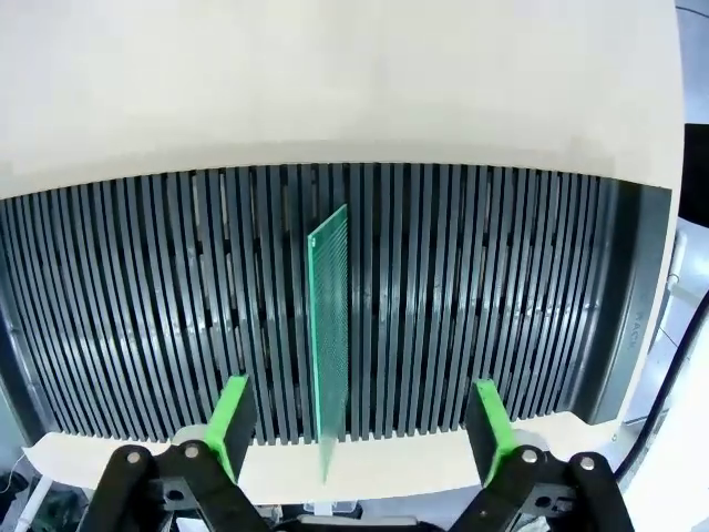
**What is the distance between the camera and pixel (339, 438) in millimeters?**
253 millimeters

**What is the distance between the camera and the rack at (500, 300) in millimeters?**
230 millimeters

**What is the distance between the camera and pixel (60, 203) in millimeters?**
186 millimeters

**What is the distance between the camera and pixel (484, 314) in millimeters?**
231 millimeters

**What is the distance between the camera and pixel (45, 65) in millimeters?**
171 millimeters

